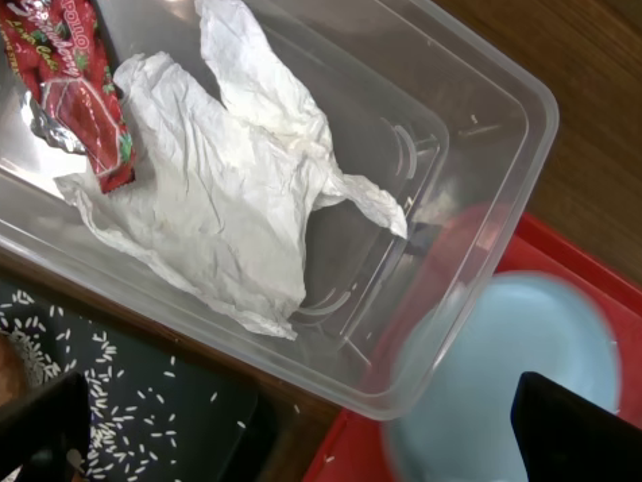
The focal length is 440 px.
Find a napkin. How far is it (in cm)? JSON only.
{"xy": [221, 199], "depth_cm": 27.4}
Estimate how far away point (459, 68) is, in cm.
22.6
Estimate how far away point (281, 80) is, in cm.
27.9
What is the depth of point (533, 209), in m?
0.335
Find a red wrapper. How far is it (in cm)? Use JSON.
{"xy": [74, 77], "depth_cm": 25.3}
